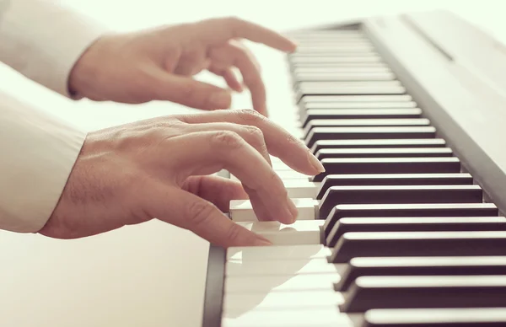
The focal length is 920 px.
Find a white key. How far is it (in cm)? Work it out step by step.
Pixel: (280, 301)
Opposite edges: (223, 303), (342, 297)
Apparent size = sqrt((342 - 223)^2 + (303 - 297)^2) = 119 px
Physical size: about 5.2 cm
Distance from the camera = focal length * physical size / apparent size = 920 * 5.2 / 119 = 40.2 cm
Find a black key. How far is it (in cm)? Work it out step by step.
Pixel: (416, 225)
Opposite edges: (325, 235), (505, 222)
Apparent size = sqrt((505 - 325)^2 + (235 - 222)^2) = 180 px
Physical size: about 8.6 cm
Distance from the camera = focal length * physical size / apparent size = 920 * 8.6 / 180 = 44.0 cm
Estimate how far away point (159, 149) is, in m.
0.446
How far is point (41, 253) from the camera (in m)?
0.610
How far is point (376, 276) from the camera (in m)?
0.398
